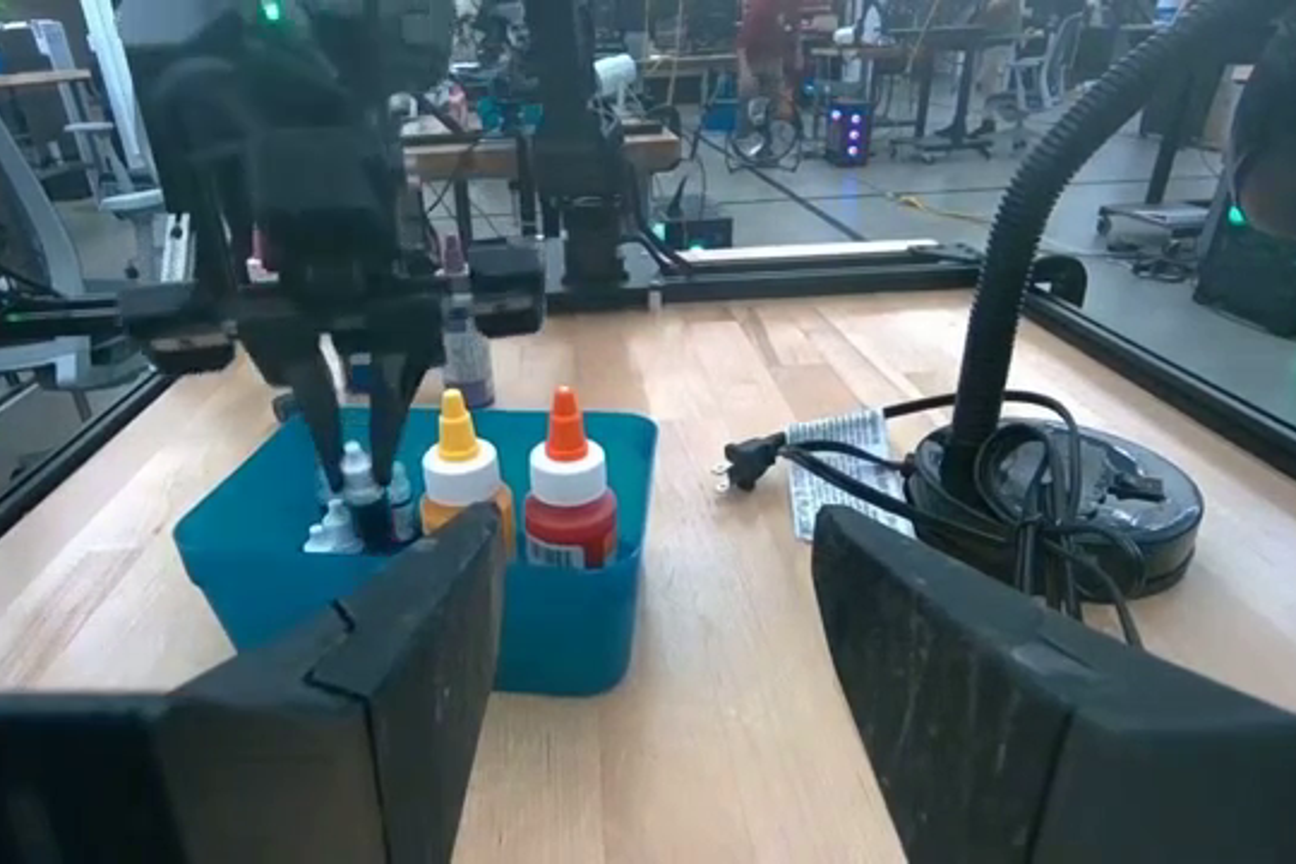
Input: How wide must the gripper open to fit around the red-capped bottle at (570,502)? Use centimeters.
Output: 2.6 cm
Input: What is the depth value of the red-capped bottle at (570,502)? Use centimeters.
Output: 26.9 cm
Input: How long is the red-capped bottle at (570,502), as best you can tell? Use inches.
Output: 2.4 in
